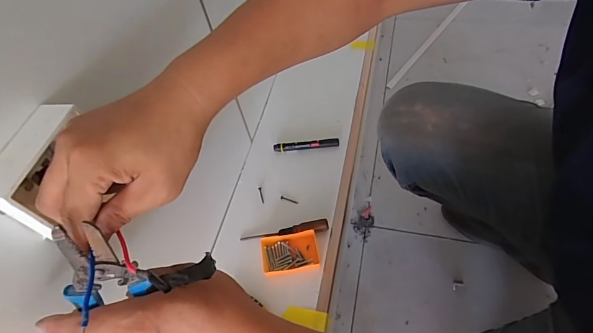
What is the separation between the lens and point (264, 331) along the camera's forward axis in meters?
0.281

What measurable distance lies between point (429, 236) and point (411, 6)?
1.883 feet

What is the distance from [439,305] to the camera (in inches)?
28.13

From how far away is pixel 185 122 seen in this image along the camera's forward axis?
26.4cm

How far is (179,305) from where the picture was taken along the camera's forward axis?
0.278 meters

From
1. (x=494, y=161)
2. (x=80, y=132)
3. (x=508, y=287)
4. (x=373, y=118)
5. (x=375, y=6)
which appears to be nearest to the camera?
(x=80, y=132)

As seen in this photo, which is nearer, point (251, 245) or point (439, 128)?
point (439, 128)

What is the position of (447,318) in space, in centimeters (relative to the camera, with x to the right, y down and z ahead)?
(28.9, 29.1, 69.6)

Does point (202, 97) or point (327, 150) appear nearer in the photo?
point (202, 97)

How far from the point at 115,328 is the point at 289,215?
16.17 inches

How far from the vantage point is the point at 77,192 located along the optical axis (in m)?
0.239

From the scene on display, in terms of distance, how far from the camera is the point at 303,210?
667 millimetres

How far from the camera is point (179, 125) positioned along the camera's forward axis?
26.1 centimetres

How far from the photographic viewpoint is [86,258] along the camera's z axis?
0.829 ft

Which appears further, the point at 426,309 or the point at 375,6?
the point at 426,309

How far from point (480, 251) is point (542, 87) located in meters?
0.475

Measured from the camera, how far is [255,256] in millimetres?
625

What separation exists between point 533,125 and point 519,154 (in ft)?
0.130

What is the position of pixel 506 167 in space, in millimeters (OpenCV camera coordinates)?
(275, 1, 475)

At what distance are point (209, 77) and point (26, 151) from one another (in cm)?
13.9

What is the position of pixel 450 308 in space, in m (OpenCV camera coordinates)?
(0.301, 0.276, 0.708)

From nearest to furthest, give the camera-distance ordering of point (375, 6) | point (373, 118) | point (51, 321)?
point (51, 321)
point (375, 6)
point (373, 118)

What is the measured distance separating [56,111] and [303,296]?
43.9 centimetres
